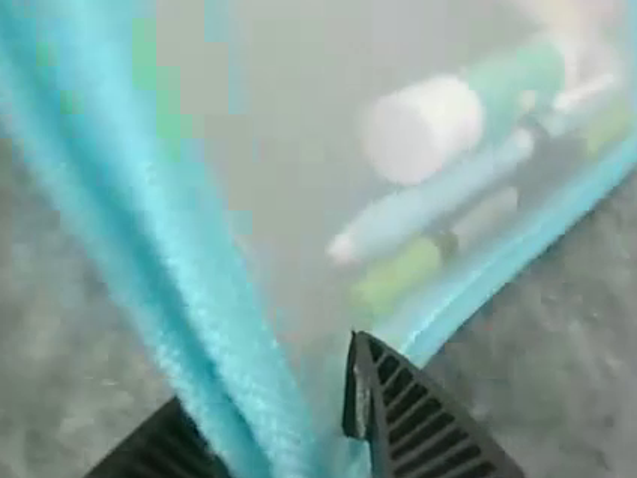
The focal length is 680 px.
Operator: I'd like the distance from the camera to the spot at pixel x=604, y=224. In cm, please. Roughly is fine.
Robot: 22 cm.
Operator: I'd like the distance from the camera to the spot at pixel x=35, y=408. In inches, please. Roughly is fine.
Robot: 7 in.
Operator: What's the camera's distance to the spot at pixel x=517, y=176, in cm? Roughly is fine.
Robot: 20 cm.
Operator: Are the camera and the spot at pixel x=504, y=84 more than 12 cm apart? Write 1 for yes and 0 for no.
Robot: 1
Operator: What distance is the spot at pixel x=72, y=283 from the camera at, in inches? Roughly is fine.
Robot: 7 in.
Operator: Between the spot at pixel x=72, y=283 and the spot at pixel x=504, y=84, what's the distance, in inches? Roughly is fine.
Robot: 5 in.
